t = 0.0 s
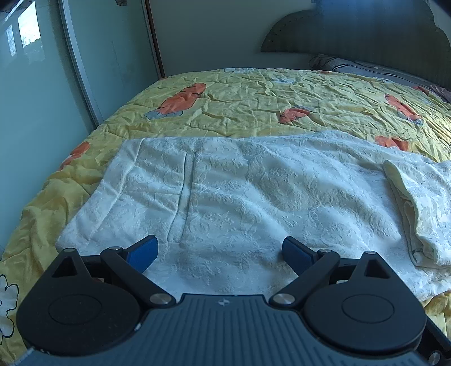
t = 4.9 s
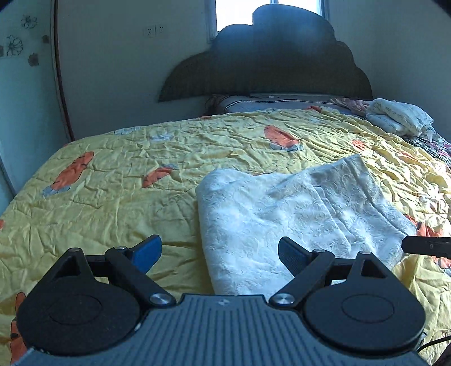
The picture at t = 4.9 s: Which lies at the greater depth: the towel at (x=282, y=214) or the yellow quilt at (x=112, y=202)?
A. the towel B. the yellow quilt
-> B. the yellow quilt
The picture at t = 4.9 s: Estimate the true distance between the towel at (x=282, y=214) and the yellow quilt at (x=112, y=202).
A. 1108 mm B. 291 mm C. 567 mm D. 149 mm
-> B. 291 mm
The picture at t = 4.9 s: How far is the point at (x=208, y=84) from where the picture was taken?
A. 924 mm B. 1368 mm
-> B. 1368 mm
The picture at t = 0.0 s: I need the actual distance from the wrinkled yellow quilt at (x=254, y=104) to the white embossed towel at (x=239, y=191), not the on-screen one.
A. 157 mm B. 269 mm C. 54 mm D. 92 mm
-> B. 269 mm
